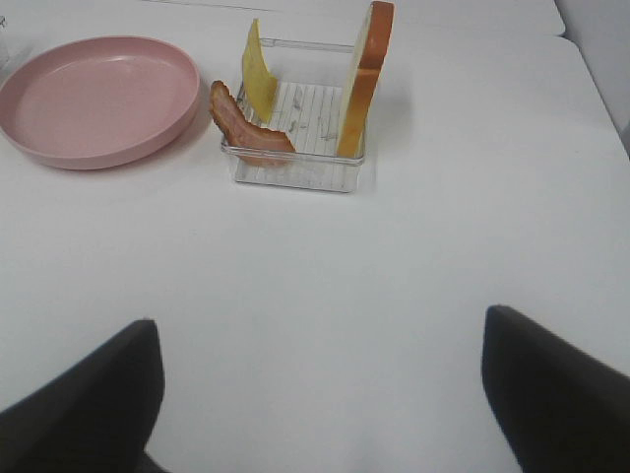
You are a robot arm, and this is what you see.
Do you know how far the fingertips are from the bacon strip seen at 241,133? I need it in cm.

My estimate: 37.2 cm.

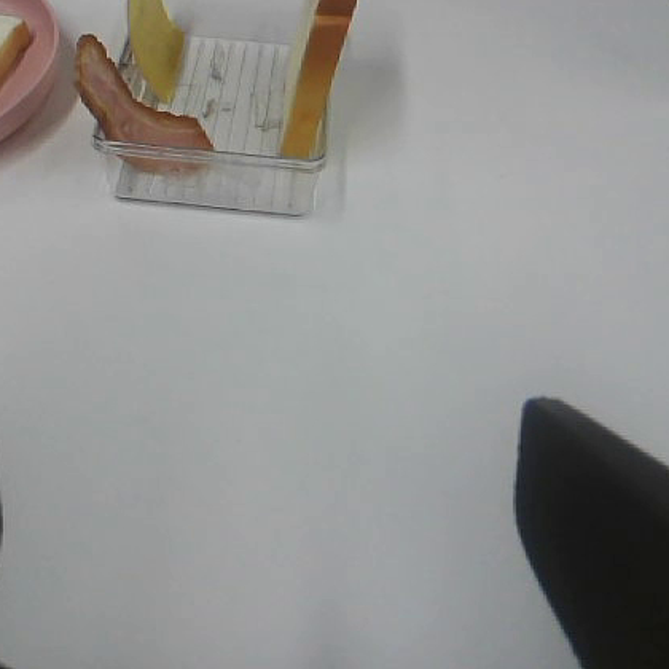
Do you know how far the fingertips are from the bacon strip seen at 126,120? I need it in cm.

My estimate: 37.2 cm.

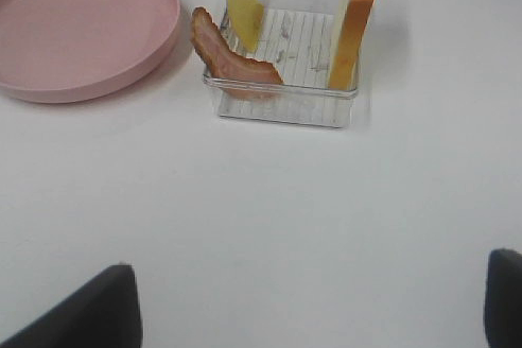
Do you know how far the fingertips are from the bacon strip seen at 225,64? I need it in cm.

My estimate: 37.2 cm.

